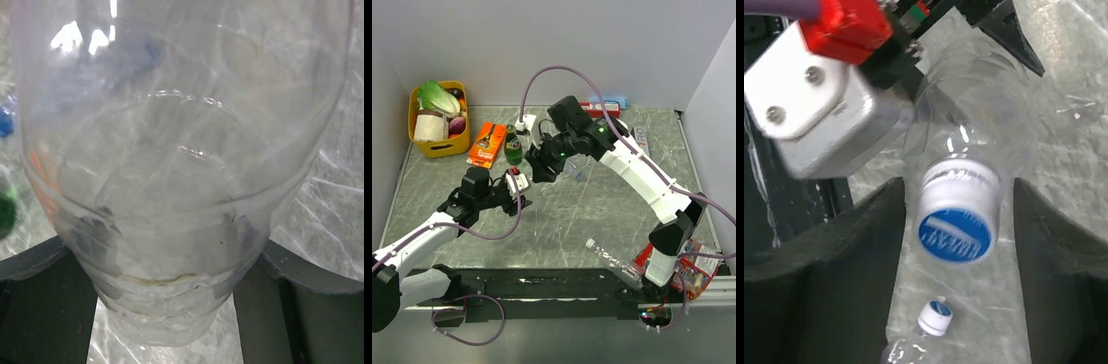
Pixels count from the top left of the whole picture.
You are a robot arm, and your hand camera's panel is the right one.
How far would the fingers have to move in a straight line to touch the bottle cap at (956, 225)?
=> Roughly 1.9 cm.
